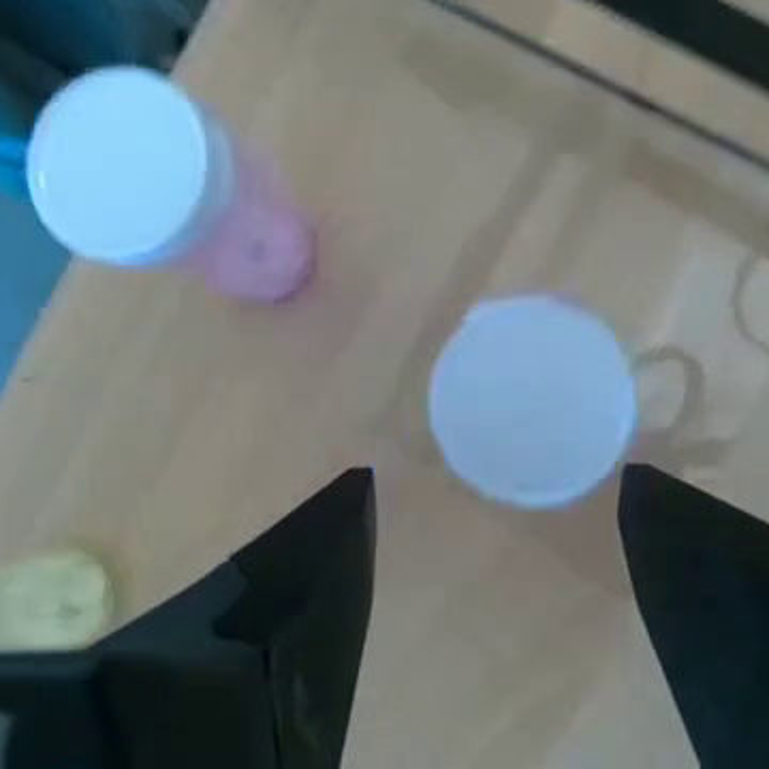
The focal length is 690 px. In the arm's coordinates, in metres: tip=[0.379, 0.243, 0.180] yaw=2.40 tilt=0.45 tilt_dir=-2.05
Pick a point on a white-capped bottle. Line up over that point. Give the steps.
White-capped bottle: at (532, 402)
Where the gripper would land: (508, 493)
Error right in the picture ≈ 0.003 m
Error up in the picture ≈ 0.014 m
Picture right, in the arm's axes = (cos(yaw), sin(yaw)) = (cos(2.40), sin(2.40)) = (-0.737, 0.675)
Picture up, in the arm's axes = (-sin(yaw), cos(yaw)) = (-0.675, -0.737)
Move = error right * picture right + error up * picture up = 0.003 * (-0.737, 0.675) + 0.014 * (-0.675, -0.737) = (-0.012, -0.008) m
Target = tip + move = (0.379, 0.243) + (-0.012, -0.008) = (0.367, 0.235) m
Length of the move = sqrt((-0.012)^2 + (-0.008)^2) = 0.014 m
Lined up before moving (within 0.02 m)? 0.014 < 0.02, so yes
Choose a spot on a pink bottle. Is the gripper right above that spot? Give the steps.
Pink bottle: at (137, 174)
Where the gripper would land: (508, 493)
Error right in the picture ≈ -0.050 m
Error up in the picture ≈ 0.044 m
Picture right, in the arm's axes = (cos(yaw), sin(yaw)) = (cos(2.40), sin(2.40)) = (-0.737, 0.675)
Picture up, in the arm's axes = (-sin(yaw), cos(yaw)) = (-0.675, -0.737)
Move = error right * picture right + error up * picture up = -0.050 * (-0.737, 0.675) + 0.044 * (-0.675, -0.737) = (0.007, -0.066) m
Target = tip + move = (0.379, 0.243) + (0.007, -0.066) = (0.386, 0.177) m
Length of the move = sqrt(0.007^2 + (-0.066)^2) = 0.066 m
Lined up (within 0.02 m)? 0.066 >= 0.02, so no
